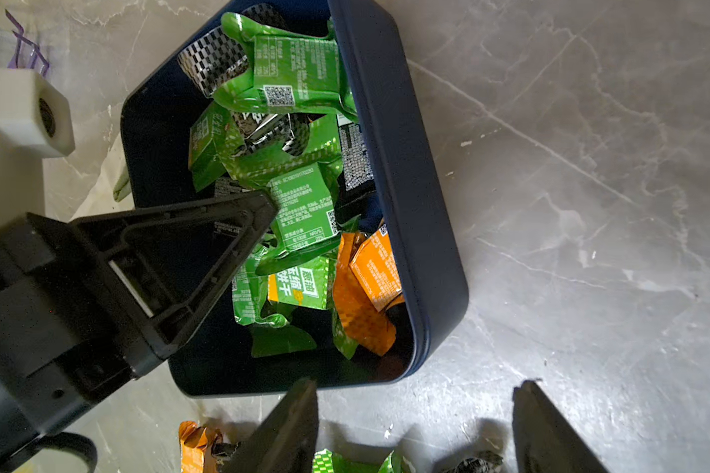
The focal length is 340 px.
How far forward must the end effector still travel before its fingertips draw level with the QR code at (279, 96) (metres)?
0.119 metres
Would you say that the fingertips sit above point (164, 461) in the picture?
yes
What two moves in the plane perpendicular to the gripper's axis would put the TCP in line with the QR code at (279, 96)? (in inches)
left by 2.6 inches; up by 2.2 inches
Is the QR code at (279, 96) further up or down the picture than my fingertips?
up
